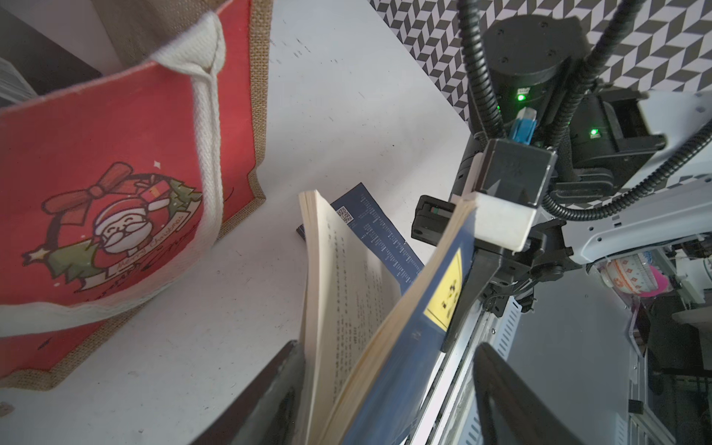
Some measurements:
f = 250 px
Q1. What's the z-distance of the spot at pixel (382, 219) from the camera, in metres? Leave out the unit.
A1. 0.445

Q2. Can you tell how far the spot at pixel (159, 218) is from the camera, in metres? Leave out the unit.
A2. 0.207

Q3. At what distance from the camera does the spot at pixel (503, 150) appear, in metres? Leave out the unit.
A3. 0.122

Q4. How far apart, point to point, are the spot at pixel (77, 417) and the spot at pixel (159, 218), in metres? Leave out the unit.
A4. 0.197

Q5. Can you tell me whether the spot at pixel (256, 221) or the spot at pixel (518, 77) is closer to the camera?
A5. spot at pixel (518, 77)

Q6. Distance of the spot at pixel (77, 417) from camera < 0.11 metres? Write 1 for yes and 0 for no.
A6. 0

